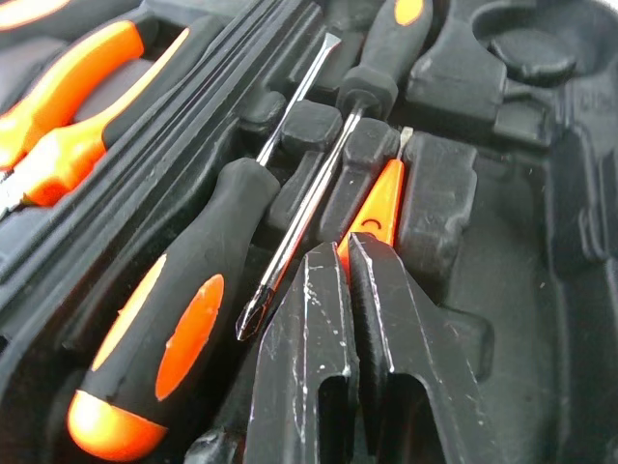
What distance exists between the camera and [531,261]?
11.9 cm

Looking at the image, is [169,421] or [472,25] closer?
[169,421]

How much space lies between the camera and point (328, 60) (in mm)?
159

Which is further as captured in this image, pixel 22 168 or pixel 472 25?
pixel 472 25

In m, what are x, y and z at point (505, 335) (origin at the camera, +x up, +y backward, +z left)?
(-0.028, -0.105, -0.054)

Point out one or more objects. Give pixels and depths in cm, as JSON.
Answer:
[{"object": "slim orange tester", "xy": [375, 208], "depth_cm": 11.2}]

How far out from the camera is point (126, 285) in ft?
0.322

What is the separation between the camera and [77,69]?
14.2 cm

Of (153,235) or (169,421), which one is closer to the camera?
(169,421)

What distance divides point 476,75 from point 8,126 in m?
0.163

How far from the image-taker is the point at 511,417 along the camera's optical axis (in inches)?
3.71

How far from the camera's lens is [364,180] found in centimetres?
11.9

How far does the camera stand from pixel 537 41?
16.5 centimetres

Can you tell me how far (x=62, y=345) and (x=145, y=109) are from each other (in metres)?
0.079

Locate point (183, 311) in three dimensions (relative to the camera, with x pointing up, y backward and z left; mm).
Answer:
(-18, -89, 30)

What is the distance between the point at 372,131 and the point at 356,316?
0.072m

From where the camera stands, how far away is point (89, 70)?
0.473 feet

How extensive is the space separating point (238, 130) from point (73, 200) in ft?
0.182
